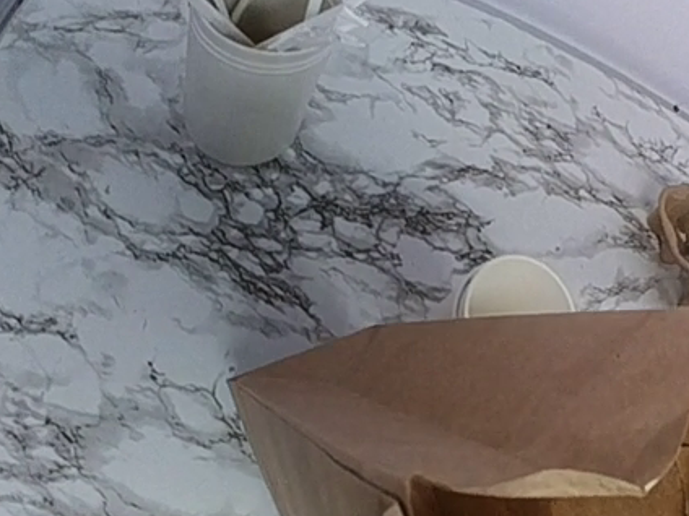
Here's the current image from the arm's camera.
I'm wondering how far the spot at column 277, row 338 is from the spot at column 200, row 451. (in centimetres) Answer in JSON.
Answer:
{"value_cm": 10.6}
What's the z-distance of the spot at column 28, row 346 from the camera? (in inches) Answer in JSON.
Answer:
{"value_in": 14.7}
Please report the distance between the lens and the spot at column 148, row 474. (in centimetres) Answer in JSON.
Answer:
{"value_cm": 36.8}
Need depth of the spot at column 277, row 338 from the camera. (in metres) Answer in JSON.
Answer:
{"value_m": 0.425}
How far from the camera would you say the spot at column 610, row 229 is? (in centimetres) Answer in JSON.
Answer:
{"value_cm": 55.3}
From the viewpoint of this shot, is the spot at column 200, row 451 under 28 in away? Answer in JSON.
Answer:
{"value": true}
